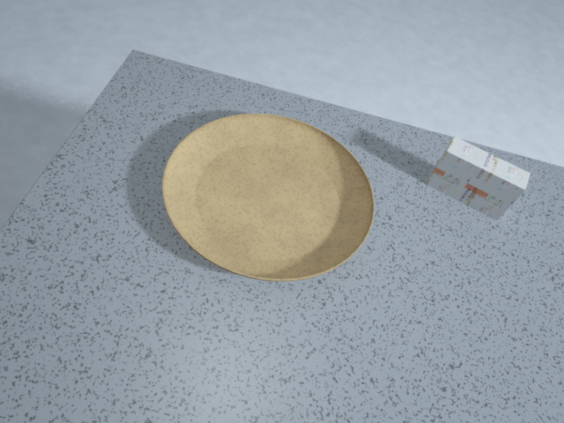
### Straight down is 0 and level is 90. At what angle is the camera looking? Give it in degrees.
38°

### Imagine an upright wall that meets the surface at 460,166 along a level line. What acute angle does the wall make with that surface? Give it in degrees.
0°

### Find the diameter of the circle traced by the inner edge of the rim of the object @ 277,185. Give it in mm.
267mm

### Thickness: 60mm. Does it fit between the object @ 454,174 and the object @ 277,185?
yes

